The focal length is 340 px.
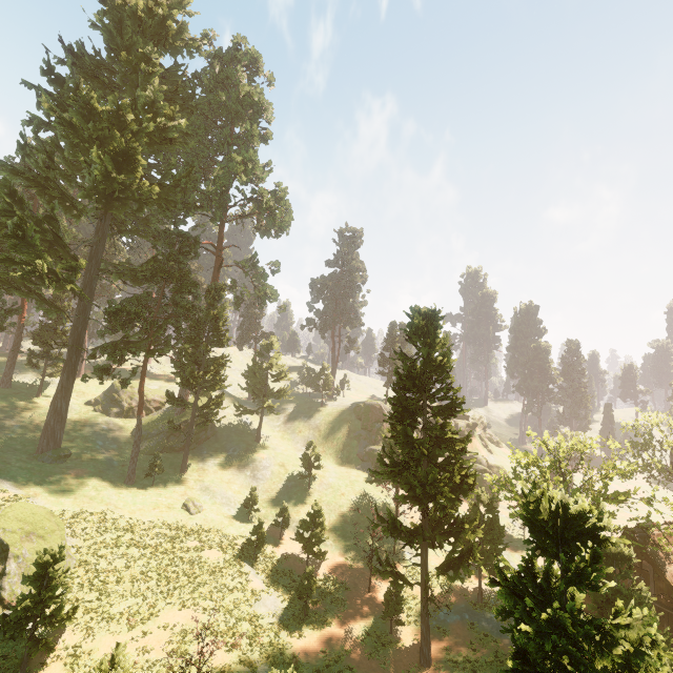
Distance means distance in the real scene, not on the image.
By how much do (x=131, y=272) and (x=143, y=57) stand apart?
24.7 metres

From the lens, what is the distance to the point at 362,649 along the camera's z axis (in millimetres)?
23516

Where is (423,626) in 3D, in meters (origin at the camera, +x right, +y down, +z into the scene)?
(5.88, 19.63, 22.80)

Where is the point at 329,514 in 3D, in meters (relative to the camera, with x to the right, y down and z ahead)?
(-0.81, 21.01, 39.66)

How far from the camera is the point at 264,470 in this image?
45.6 meters

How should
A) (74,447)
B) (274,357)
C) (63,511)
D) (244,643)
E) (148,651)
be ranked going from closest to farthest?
(148,651) → (244,643) → (63,511) → (74,447) → (274,357)

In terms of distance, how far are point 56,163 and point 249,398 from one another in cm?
5106

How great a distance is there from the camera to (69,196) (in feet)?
129

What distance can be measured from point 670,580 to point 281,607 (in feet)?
90.0

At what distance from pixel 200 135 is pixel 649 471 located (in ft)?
228

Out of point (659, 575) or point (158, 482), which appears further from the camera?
point (158, 482)

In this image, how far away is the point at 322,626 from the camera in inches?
989

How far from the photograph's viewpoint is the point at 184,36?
4397cm

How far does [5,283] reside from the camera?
3550cm

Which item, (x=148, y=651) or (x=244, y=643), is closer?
(x=148, y=651)

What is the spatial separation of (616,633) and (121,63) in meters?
62.4

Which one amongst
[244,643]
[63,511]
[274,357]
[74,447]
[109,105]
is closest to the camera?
[244,643]

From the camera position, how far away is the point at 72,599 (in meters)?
21.8

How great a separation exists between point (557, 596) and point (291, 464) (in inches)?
1556

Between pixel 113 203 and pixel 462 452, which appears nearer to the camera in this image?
pixel 462 452

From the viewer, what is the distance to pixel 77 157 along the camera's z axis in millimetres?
36625

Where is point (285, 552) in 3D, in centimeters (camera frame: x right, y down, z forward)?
(-500, 2117, 3297)

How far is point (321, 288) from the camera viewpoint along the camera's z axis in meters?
77.4
